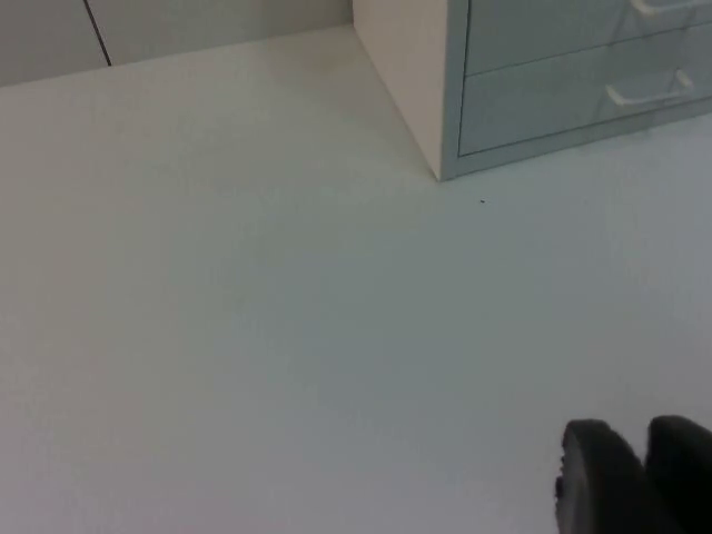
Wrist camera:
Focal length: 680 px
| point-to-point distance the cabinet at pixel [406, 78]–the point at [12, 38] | 39 centimeters. |
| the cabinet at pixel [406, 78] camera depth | 59 centimeters. |
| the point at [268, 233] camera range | 55 centimeters. |
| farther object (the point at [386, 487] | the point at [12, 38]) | The point at [12, 38]. |
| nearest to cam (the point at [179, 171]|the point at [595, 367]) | The point at [595, 367]. |
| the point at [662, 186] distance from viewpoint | 56 centimeters. |
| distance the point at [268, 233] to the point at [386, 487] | 23 centimeters. |
